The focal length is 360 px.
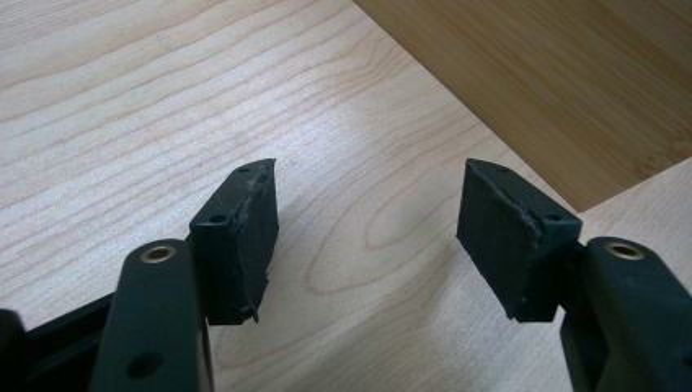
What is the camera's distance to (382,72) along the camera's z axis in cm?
13.6

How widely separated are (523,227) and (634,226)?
0.266 ft

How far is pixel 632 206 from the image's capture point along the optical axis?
0.125m

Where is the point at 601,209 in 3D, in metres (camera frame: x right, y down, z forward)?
(0.089, 0.005, 0.123)

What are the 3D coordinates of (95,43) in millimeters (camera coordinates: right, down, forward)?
(-91, -56, 127)

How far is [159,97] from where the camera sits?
121 mm

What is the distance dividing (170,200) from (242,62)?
0.058 metres

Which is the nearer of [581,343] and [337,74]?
[581,343]

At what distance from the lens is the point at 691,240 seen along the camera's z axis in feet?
0.399

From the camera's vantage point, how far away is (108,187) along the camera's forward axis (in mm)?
106

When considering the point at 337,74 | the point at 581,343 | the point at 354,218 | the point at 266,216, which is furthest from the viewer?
the point at 337,74

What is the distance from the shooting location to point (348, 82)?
0.434 ft

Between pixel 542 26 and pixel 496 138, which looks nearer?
pixel 542 26

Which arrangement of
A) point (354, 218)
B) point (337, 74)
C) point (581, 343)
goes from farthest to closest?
point (337, 74) > point (354, 218) > point (581, 343)

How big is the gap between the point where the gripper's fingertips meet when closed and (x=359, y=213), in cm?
0.6

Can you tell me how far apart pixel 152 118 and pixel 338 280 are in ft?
0.267

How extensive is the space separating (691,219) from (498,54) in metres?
0.093

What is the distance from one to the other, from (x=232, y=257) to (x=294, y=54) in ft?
0.308

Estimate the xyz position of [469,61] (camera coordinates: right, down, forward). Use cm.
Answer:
(4.2, -4.6, 12.1)

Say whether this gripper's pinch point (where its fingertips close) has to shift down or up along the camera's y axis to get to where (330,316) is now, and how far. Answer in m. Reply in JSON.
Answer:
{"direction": "down", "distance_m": 0.031}

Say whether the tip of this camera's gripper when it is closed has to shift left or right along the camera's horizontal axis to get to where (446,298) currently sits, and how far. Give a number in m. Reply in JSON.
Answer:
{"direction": "right", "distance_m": 0.019}

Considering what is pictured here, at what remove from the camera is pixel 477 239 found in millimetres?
91

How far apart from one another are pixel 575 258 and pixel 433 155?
61mm

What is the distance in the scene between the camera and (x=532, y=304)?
0.073 metres

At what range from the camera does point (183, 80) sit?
0.125 metres

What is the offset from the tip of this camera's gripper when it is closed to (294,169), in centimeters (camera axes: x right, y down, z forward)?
(-2.7, -1.1, 0.4)

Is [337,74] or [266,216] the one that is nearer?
[266,216]
